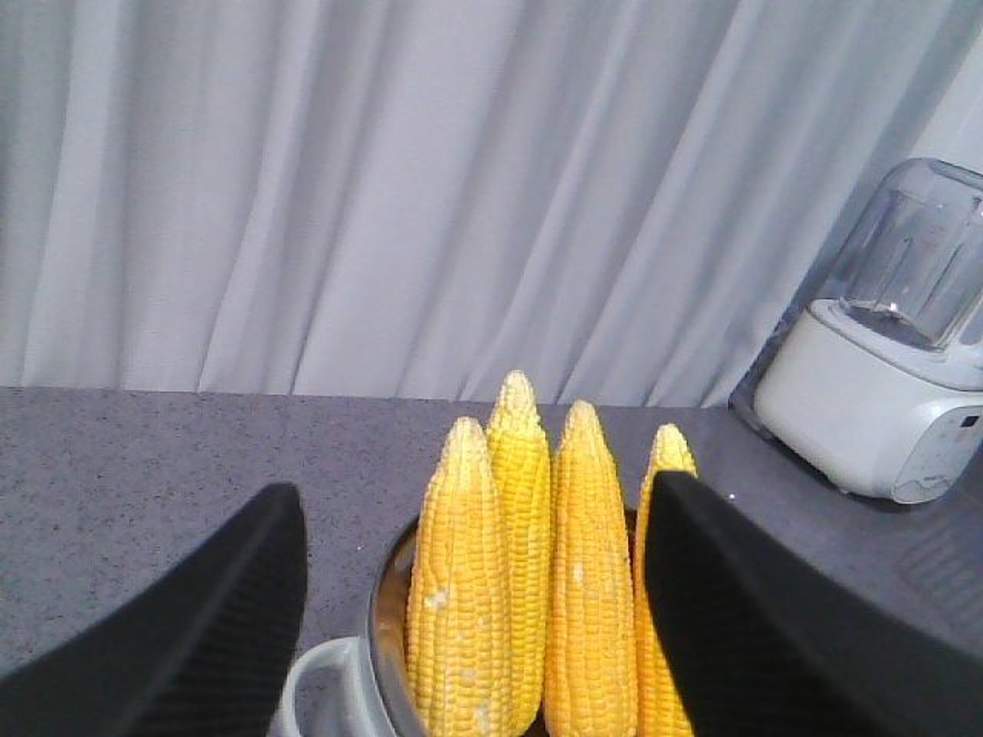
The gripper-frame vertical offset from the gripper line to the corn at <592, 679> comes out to 231 mm down.
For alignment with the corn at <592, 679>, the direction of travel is right.
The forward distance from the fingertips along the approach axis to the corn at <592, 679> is 194 mm.
